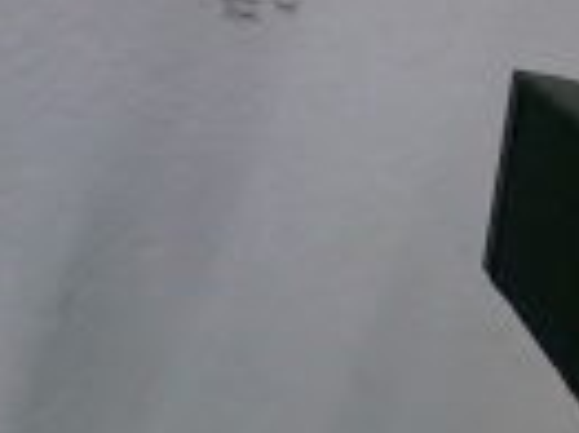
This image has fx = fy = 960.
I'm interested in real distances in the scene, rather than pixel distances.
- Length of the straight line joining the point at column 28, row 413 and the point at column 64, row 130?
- 7 centimeters
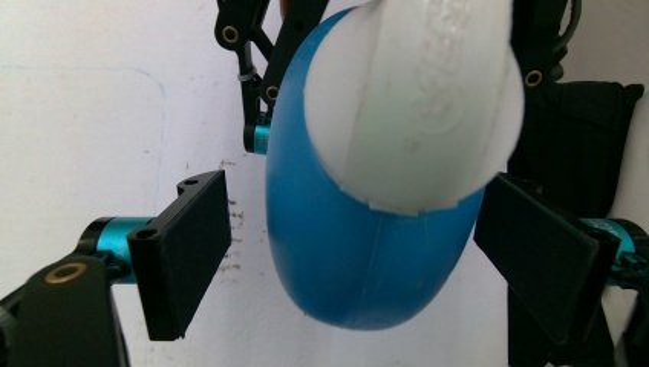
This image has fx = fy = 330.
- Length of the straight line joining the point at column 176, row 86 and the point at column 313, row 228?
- 26 centimeters
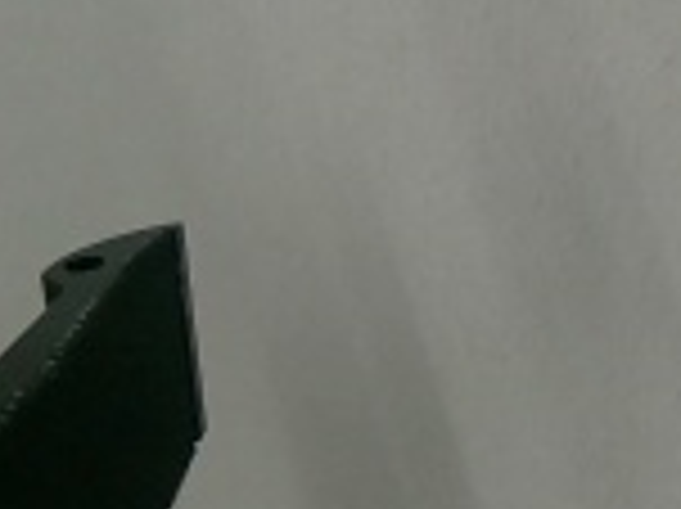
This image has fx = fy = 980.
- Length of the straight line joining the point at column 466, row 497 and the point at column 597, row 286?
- 4 centimeters
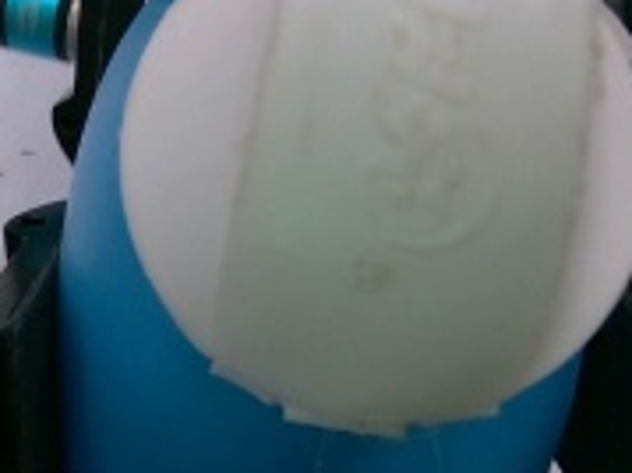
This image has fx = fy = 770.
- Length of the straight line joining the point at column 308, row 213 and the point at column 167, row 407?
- 3 centimeters
